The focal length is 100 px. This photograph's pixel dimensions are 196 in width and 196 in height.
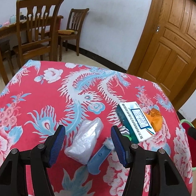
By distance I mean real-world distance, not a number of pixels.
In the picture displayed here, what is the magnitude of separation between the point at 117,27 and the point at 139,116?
1397 millimetres

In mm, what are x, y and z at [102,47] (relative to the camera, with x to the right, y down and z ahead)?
(81, -809, 1419)

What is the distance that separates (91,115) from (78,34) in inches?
63.29

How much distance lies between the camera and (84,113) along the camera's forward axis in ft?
0.61

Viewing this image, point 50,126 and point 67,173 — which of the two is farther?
point 50,126

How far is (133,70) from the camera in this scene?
1.34 meters

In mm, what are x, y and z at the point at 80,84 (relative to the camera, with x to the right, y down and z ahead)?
(-44, -34, 244)

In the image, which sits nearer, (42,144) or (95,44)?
(42,144)

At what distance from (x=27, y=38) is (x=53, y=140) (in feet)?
3.17

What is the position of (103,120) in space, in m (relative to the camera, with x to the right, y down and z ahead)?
(0.011, 0.043, 0.188)

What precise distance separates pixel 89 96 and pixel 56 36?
112.2 cm

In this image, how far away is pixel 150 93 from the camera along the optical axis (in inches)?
12.10

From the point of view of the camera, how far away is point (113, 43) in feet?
4.21

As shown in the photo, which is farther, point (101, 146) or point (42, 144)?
point (101, 146)

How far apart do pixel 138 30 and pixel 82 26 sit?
972 millimetres

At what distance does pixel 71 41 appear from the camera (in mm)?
1663

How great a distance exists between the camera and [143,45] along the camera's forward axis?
3.362 ft

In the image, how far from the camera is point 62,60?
1430mm

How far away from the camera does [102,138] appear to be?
16.0 centimetres

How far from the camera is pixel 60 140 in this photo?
9.2 cm

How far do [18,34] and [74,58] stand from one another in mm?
1118

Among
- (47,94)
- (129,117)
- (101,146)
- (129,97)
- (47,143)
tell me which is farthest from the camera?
(129,97)

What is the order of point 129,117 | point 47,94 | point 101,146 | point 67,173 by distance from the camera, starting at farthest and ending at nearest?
1. point 47,94
2. point 129,117
3. point 101,146
4. point 67,173
